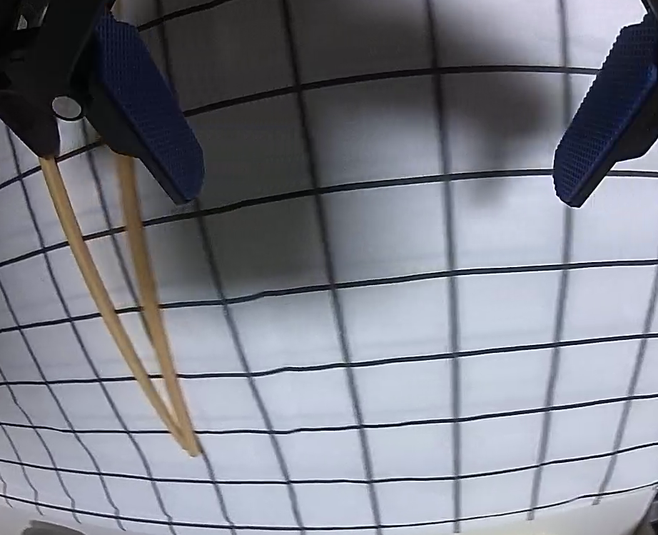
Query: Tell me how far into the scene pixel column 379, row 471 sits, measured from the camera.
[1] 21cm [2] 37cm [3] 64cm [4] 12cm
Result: 1
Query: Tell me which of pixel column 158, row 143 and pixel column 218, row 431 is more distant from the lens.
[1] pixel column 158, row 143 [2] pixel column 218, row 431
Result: 2
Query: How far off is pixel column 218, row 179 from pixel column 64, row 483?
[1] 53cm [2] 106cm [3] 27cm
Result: 3
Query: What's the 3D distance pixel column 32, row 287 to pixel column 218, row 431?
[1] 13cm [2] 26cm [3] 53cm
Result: 1
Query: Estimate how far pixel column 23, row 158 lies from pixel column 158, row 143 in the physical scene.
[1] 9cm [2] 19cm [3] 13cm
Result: 3
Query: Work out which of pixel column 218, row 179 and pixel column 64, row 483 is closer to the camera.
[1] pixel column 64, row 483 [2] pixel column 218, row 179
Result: 2
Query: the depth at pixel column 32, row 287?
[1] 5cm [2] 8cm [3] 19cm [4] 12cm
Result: 3
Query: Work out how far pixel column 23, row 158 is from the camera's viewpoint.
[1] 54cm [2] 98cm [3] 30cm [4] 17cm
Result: 4
